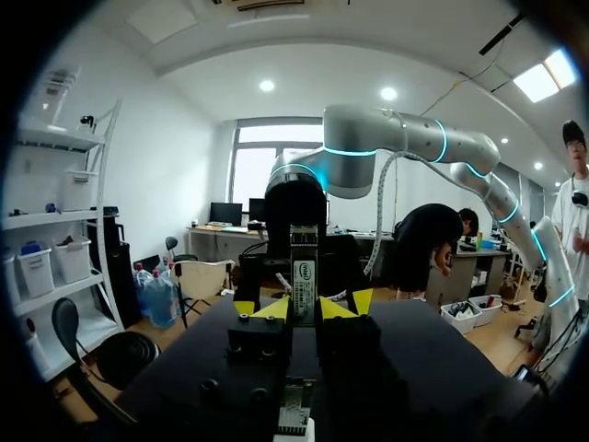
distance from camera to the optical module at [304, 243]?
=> 0.4 feet
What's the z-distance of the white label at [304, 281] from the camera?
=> 0.4 feet
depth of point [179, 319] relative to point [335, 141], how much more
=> 3.6 feet
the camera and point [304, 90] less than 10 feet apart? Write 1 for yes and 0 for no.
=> 1
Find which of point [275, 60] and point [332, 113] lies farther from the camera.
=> point [275, 60]
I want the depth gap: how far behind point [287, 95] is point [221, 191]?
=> 3.1 feet
